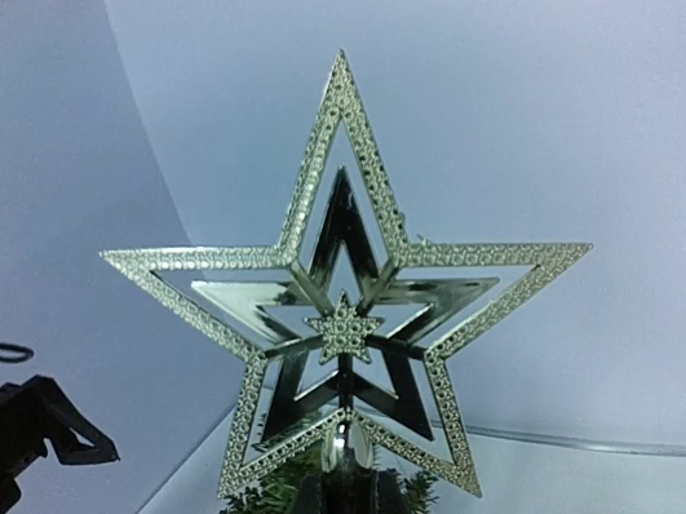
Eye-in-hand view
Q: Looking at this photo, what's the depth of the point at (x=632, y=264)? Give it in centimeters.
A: 43.7 centimeters
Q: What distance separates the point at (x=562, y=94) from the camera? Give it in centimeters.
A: 39.3 centimeters
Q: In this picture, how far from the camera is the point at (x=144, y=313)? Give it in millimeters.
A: 718 millimeters
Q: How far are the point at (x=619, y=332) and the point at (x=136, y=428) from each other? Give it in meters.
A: 0.772 meters
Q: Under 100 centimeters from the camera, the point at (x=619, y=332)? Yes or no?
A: yes
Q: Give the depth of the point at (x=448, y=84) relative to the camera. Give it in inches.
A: 17.7 inches
